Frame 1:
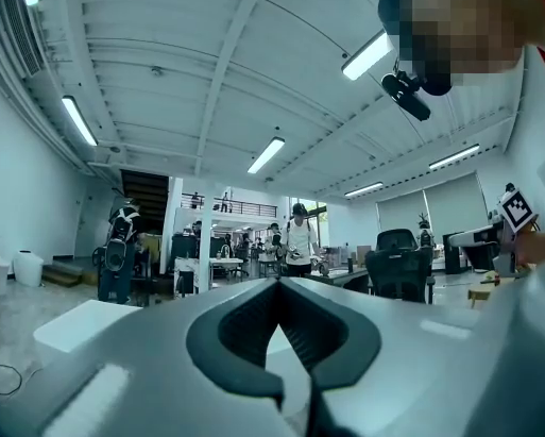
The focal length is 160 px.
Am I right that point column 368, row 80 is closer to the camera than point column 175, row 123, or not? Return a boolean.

true

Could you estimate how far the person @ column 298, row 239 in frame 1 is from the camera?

about 7.4ft

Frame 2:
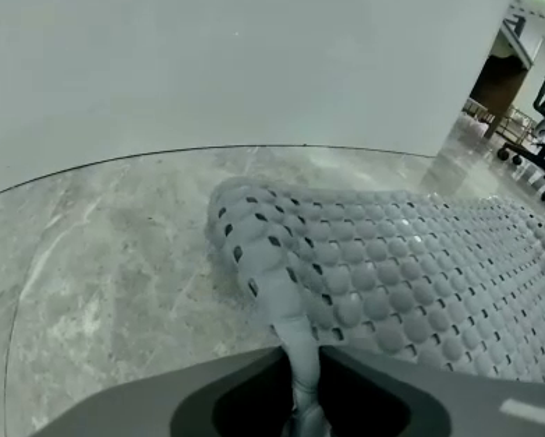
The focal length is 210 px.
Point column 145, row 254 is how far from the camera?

about 0.6ft

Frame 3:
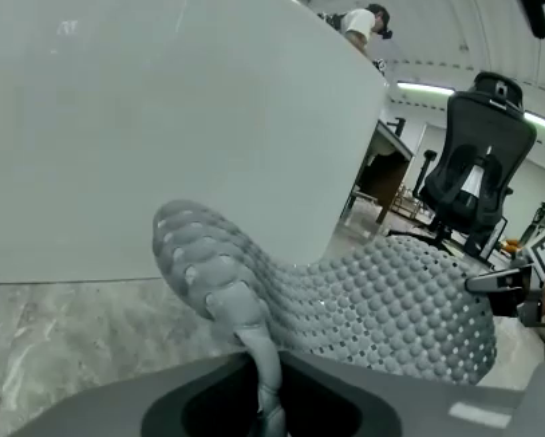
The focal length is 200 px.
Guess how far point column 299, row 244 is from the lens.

about 1.8ft

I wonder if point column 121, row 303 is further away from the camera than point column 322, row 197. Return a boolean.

false

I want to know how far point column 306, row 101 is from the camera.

about 1.3ft

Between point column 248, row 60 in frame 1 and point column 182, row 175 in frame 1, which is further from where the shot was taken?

point column 182, row 175 in frame 1

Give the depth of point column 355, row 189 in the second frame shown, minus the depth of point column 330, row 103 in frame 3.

-0.5ft

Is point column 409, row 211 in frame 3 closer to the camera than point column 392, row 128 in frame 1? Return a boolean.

false

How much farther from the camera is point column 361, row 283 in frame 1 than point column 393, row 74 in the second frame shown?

5.8ft

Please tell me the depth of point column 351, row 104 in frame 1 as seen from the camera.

about 5.7ft

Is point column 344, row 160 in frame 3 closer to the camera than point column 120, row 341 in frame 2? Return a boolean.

false

